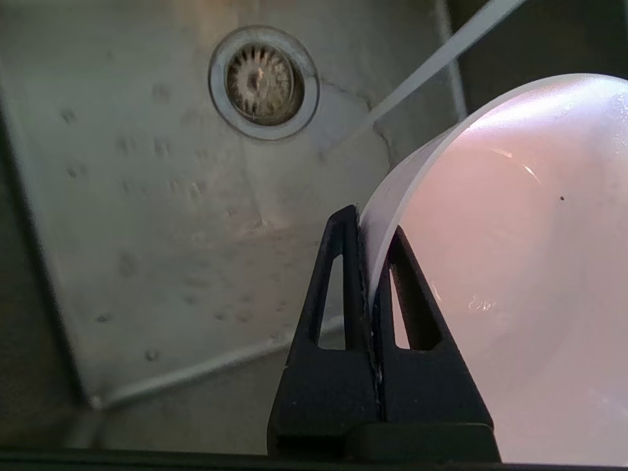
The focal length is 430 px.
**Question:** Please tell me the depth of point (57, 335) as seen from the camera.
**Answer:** 374 millimetres.

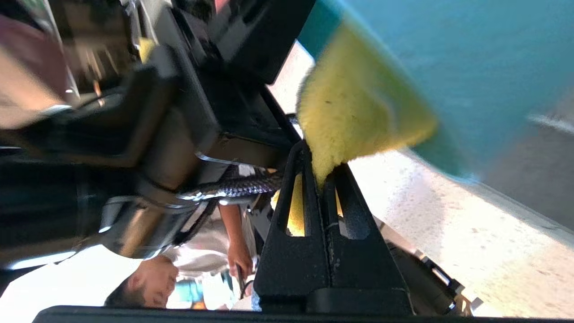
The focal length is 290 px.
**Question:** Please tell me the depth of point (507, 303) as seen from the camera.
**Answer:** 245 millimetres.

